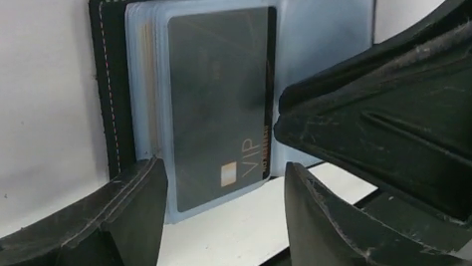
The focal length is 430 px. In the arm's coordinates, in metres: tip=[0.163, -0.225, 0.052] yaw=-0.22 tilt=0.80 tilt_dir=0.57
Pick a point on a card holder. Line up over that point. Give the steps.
Card holder: pixel (203, 46)
Where the gripper would land: (175, 136)
Gap right in the image ≈ 0.014 m
Gap up in the image ≈ 0.036 m
Image right, in the arm's axes = (cos(yaw), sin(yaw)) = (cos(-0.22), sin(-0.22)) = (0.976, -0.218)
Image up, in the arm's axes = (-sin(yaw), cos(yaw)) = (0.218, 0.976)
Move = gap right × image right + gap up × image up = 0.014 × (0.976, -0.218) + 0.036 × (0.218, 0.976) = (0.022, 0.032) m
Target = tip + move = (0.163, -0.225) + (0.022, 0.032) = (0.185, -0.193) m
Length of the move = √(0.022² + 0.032²) = 0.039 m
Lined up already (within 0.02 m)? 0.039 ≥ 0.02, so no
